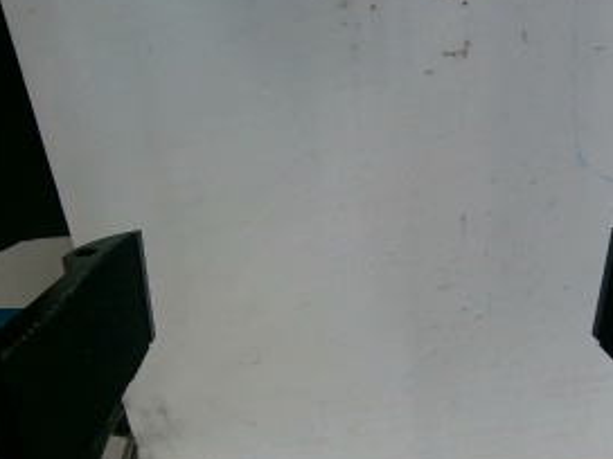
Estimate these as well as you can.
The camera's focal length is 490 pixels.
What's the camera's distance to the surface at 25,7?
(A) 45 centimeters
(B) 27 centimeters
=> B
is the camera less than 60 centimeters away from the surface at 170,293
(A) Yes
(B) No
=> A
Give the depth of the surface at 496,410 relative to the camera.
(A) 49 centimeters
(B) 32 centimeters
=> B
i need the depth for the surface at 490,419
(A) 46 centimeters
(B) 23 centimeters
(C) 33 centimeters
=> C
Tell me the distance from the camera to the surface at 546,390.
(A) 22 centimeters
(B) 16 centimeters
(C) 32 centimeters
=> C
